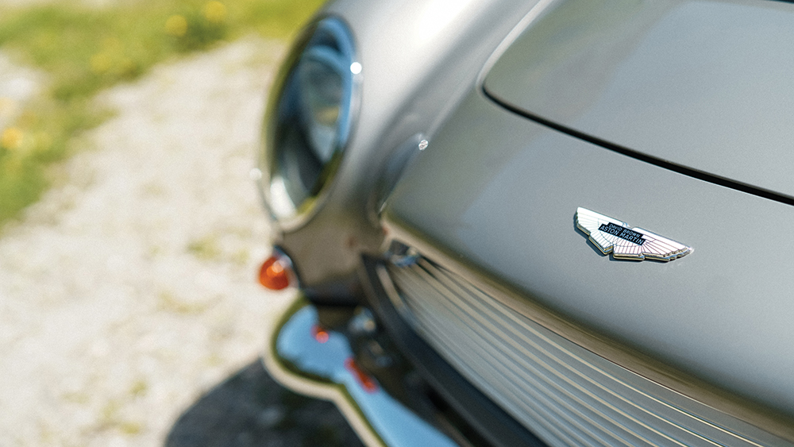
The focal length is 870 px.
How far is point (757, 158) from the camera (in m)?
0.731
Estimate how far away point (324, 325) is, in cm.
105.8
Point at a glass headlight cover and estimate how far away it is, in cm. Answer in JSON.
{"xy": [309, 121], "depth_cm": 102.5}
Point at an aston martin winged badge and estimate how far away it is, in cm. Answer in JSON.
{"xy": [627, 238], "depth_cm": 73.5}
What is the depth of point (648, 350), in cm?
70.2
